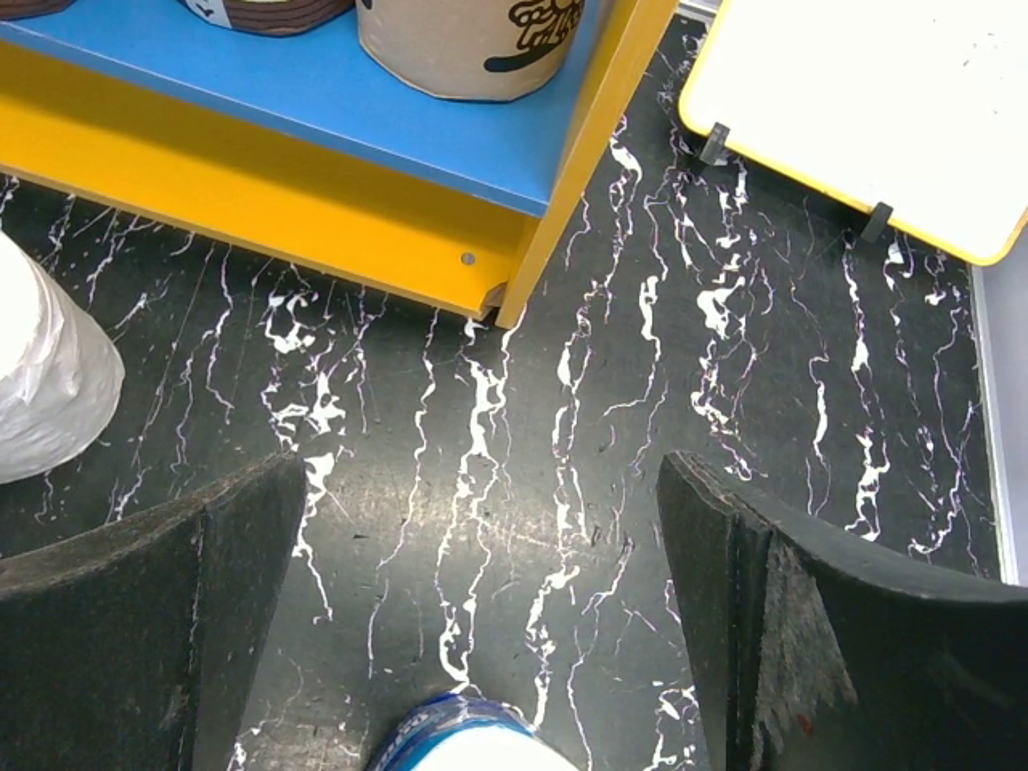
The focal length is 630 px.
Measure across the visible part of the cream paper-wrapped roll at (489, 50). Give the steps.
Real size ≈ 9.6 cm
Opposite edges: (367, 50), (567, 50)
Apparent size = 567 − 367 = 200 px
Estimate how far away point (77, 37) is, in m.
0.275
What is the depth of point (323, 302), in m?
0.411
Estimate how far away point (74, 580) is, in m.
0.070
